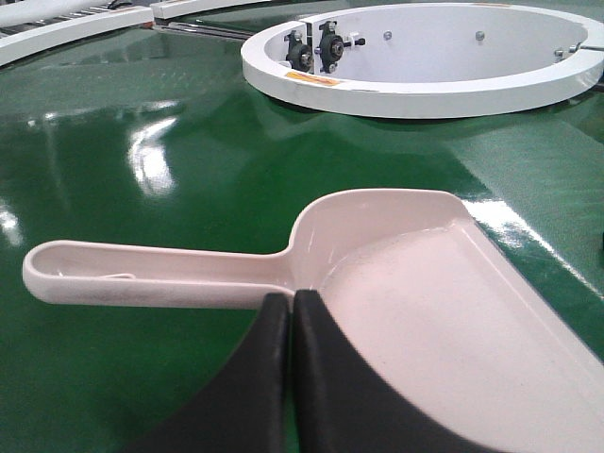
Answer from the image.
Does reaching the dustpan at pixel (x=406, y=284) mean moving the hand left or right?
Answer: right
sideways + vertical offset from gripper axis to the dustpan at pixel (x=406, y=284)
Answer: right by 8.3cm, then down by 9.3cm
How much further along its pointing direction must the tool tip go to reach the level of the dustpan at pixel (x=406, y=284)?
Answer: 17.3cm
